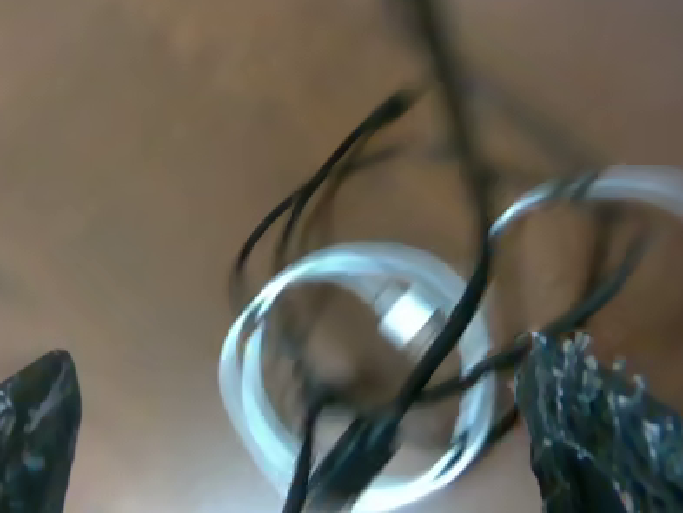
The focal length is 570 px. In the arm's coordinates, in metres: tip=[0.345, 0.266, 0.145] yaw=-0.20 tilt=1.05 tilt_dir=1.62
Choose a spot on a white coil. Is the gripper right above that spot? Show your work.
White coil: at (355, 348)
Going straight down, the gripper lands at: (443, 490)
Gap right in the picture ≈ -0.031 m
Gap up in the picture ≈ 0.057 m
Picture right, in the arm's axes = (cos(yaw), sin(yaw)) = (cos(-0.20), sin(-0.20)) = (0.980, -0.199)
Picture up, in the arm's axes = (-sin(yaw), cos(yaw)) = (0.199, 0.980)
Move = gap right × picture right + gap up × picture up = -0.031 × (0.980, -0.199) + 0.057 × (0.199, 0.980) = (-0.019, 0.062) m
New position = tip + move = (0.345, 0.266) + (-0.019, 0.062) = (0.326, 0.328) m
Distance to move = √((-0.019)² + 0.062²) = 0.065 m
Lined up (within 0.02 m)? 0.065 ≥ 0.02, so no
